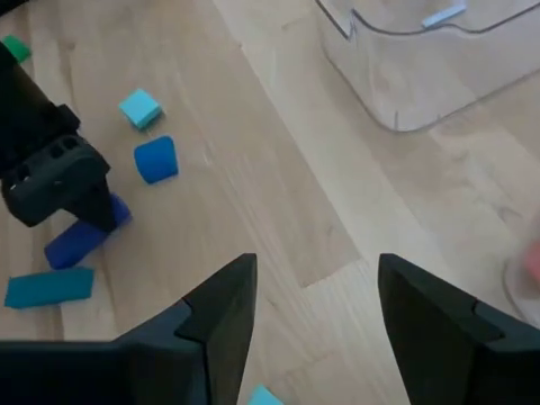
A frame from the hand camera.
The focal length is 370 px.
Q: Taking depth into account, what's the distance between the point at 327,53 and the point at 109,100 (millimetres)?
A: 237 millimetres
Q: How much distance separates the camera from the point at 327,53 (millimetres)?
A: 342 millimetres
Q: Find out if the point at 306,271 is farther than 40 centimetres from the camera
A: no
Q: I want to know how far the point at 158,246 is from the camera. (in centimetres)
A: 30.5 centimetres
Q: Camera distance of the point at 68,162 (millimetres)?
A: 226 millimetres
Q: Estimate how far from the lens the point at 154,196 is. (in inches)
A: 12.9 inches
